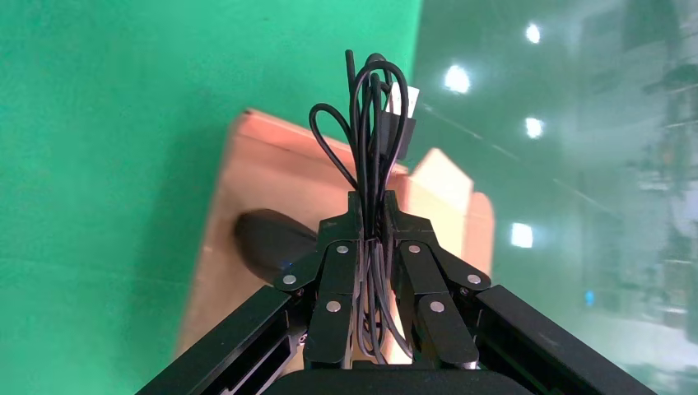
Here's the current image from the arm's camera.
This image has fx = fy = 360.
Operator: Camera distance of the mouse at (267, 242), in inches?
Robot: Approximately 11.8 inches.
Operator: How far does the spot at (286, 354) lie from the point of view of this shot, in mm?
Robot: Approximately 96 millimeters.
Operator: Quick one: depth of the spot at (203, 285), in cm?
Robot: Approximately 30.0 centimeters.
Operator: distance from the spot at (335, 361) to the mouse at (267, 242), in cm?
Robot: Approximately 23.6 centimeters.
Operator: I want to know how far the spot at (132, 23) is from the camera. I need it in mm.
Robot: Approximately 286 millimeters.
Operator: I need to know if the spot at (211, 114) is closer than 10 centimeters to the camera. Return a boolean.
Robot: False
